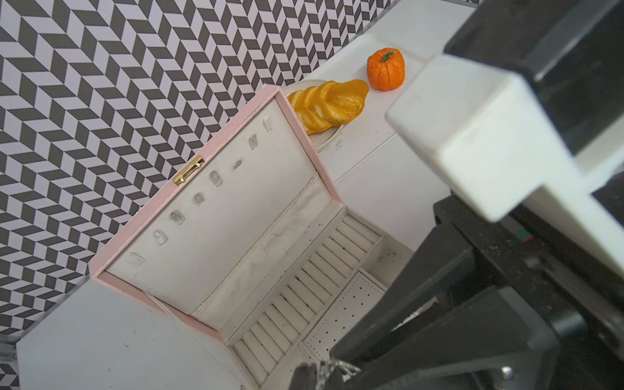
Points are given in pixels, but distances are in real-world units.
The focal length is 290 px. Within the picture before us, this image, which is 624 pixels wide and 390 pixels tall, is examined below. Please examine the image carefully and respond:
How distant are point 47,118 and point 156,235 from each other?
32.9 centimetres

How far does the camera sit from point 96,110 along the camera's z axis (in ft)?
1.510

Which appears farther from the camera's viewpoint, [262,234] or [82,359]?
[82,359]

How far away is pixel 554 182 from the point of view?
6.9 centimetres

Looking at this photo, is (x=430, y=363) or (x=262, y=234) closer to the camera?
(x=430, y=363)

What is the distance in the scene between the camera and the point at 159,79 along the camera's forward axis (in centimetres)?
50.0

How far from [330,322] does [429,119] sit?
326 millimetres

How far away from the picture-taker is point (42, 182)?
461 mm

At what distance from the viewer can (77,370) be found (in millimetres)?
453

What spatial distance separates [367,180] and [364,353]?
378 millimetres

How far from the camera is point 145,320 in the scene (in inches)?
18.37

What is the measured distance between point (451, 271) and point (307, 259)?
286 mm

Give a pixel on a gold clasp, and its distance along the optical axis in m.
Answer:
(189,170), 0.278 m

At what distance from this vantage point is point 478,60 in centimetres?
6.9

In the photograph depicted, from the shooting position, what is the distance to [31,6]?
0.359 m

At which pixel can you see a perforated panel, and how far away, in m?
(348, 314), 0.352 m

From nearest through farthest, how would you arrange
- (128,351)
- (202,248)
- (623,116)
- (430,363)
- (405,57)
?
1. (623,116)
2. (430,363)
3. (202,248)
4. (128,351)
5. (405,57)

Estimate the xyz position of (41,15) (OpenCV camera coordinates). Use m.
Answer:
(-0.357, -0.221, 0.368)

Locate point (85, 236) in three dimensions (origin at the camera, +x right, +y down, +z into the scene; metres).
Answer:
(-0.458, 0.080, 0.553)
